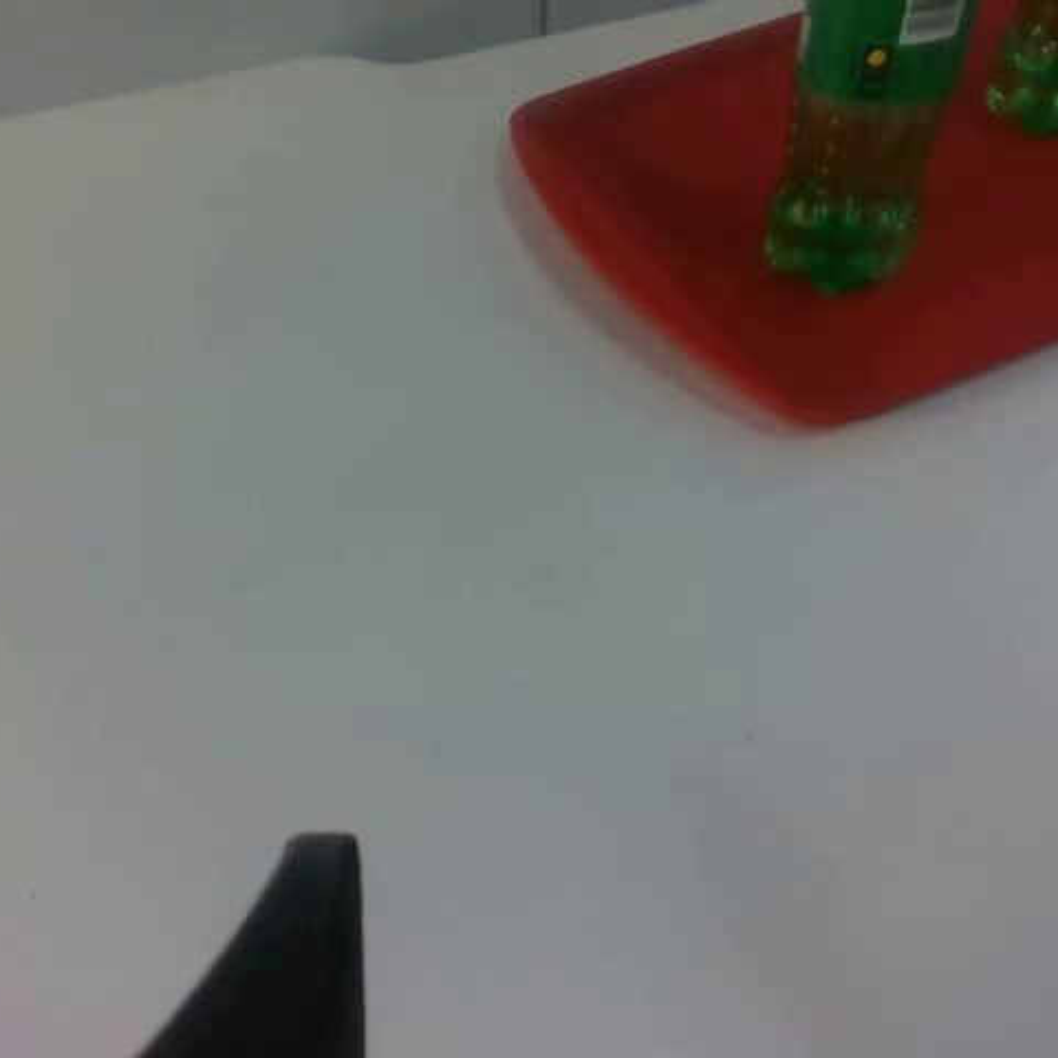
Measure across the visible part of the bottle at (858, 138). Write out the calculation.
Real span ≈ 5.2 cm
Edges: (793, 127), (927, 151)
Span in pixels = √((927 − 793)² + (151 − 127)²) = 136 px
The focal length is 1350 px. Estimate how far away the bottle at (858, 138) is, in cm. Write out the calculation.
Depth = focal length × real span / span in pixels = 1350 × 5.2 / 136 = 51.6 cm
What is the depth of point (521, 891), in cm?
41.9
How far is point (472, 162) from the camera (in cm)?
67.2
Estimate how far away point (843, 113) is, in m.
0.520
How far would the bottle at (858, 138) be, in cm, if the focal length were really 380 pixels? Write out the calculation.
Depth = focal length × real span / span in pixels = 380 × 5.2 / 136 = 14.5 cm
